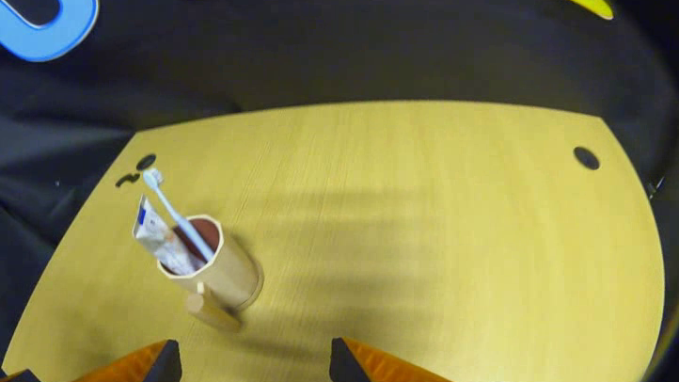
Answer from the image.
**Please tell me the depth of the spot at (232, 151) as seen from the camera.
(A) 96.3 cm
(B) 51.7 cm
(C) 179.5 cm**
B

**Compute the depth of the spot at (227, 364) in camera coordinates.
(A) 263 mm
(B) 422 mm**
A

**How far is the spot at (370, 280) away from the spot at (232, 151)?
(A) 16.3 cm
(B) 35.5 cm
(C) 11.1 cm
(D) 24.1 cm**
B

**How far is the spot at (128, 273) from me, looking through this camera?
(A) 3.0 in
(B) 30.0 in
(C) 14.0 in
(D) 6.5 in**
C

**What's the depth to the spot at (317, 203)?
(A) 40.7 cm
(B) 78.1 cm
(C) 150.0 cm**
A

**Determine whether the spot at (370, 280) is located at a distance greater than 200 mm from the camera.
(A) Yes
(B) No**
A

